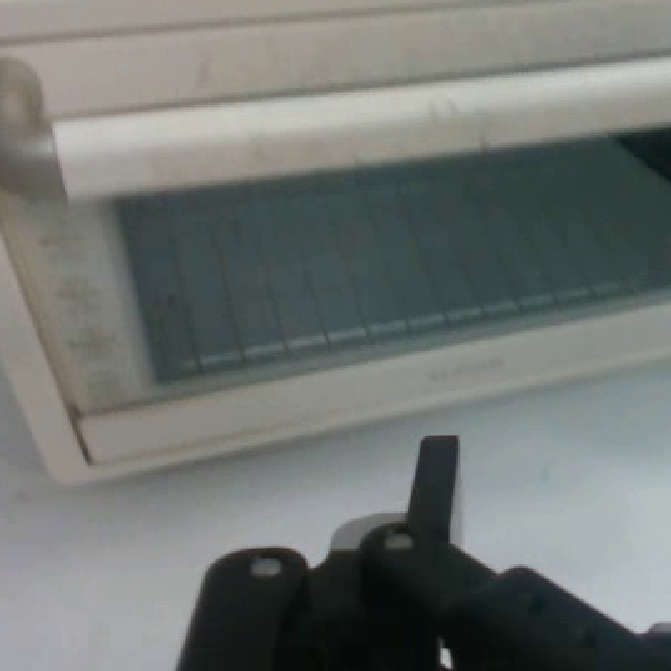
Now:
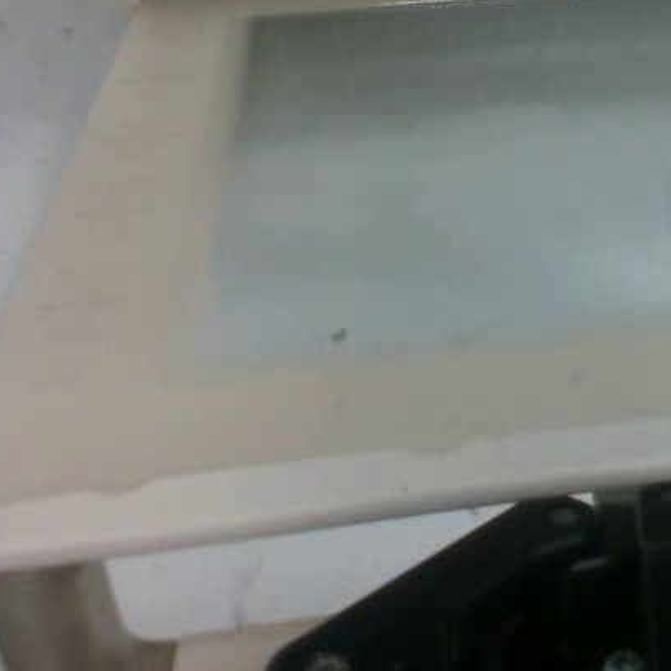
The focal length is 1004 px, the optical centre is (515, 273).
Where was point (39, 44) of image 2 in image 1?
[1, 499]
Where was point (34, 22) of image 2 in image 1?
out of view
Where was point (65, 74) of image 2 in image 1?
[23, 519]
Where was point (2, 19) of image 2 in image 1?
out of view
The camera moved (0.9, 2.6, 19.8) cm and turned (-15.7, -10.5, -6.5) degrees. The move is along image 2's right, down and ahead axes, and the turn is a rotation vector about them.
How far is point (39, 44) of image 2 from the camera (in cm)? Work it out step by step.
Match in image 1: (1, 499)
Lens distortion: small
With the camera's turn undone = (1, 499) rotated by (15.7, 10.5, 6.5) degrees = (217, 170)
Disparity in x = 217 − 39 = 178 px
Pixels from centre = 217 − 515 = -298 px
Depth = (focal length × move right − pixels from centre × move ahead) ÷ disparity = (1004 × 0.9 − (-298) × 19.8) ÷ 178 = (903.6 − (-5900.4)) ÷ 178 = 6804 ÷ 178 = 38.2 cm
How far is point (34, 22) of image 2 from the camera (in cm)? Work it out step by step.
Match in image 1: out of view, so can't triangulate
Depth by eye ≈ 38.4 cm
